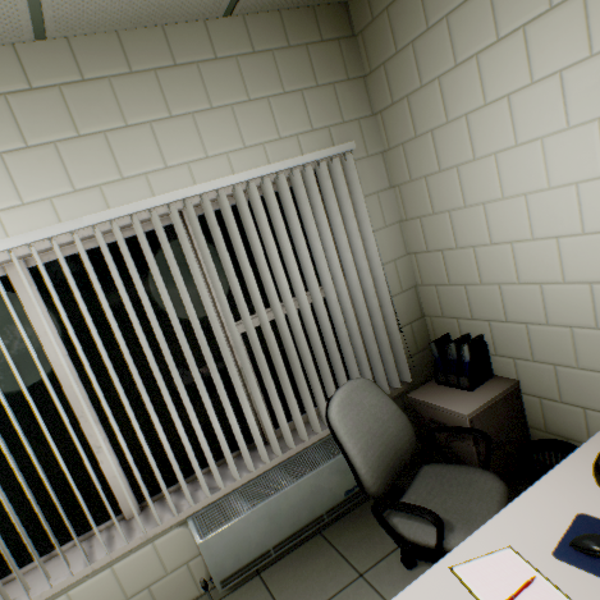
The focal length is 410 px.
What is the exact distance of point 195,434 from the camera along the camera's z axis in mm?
2575

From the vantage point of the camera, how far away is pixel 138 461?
2406 millimetres

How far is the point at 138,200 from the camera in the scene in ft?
7.32

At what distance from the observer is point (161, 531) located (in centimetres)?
231

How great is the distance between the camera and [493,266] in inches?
103

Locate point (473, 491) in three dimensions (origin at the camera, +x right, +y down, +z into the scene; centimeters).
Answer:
(85, 96, 203)

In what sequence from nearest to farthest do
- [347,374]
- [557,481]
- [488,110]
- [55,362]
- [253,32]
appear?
[557,481]
[55,362]
[488,110]
[253,32]
[347,374]

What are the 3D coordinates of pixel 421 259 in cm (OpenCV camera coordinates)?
(87, -28, 308)

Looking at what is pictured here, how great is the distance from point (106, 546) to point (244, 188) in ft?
7.28

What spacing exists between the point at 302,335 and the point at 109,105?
5.45 ft

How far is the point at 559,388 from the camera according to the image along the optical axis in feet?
8.22

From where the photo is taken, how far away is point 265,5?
2469mm

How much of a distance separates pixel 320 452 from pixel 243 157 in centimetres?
197

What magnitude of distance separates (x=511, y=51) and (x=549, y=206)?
2.50 feet

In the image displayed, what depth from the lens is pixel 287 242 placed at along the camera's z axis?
2.51 metres

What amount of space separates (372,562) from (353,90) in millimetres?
3052

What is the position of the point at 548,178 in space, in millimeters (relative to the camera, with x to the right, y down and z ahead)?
(1217, -590, 2182)

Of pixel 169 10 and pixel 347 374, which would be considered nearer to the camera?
pixel 169 10

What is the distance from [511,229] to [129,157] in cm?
214

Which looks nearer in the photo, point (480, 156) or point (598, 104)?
point (598, 104)

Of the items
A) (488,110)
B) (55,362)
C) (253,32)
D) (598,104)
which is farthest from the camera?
(253,32)

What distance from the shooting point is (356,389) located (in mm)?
2208

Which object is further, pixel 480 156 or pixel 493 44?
pixel 480 156
